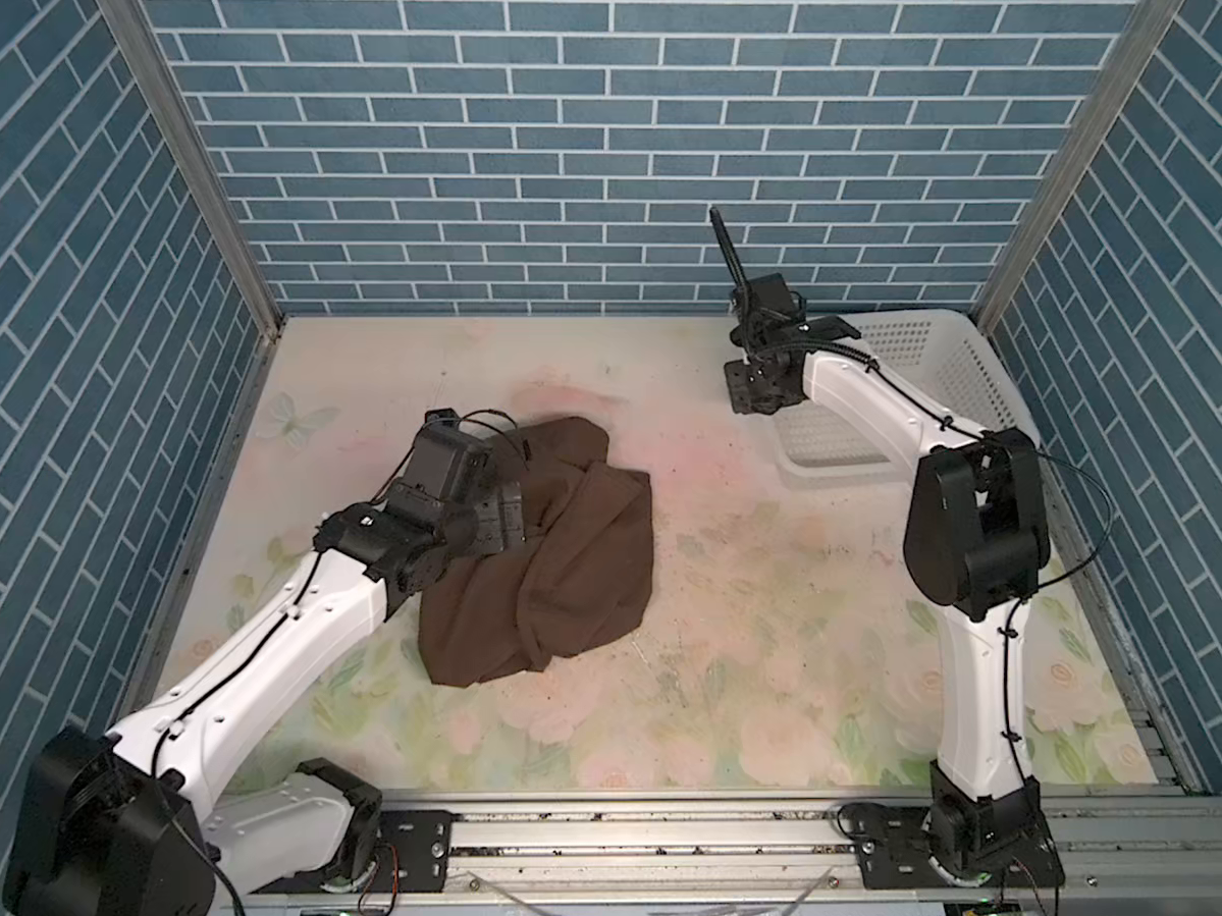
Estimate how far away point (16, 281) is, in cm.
73.3
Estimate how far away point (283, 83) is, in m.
0.96
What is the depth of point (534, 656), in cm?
82.8
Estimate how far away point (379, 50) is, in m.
0.92
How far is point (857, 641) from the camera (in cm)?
90.1
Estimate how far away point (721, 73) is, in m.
0.95
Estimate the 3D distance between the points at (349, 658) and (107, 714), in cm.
28.3
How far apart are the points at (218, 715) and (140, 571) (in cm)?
58.8
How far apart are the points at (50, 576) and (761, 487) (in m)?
0.82
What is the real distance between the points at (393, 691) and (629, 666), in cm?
27.1
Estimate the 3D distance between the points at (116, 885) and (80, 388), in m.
0.59
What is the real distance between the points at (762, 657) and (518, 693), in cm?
28.8
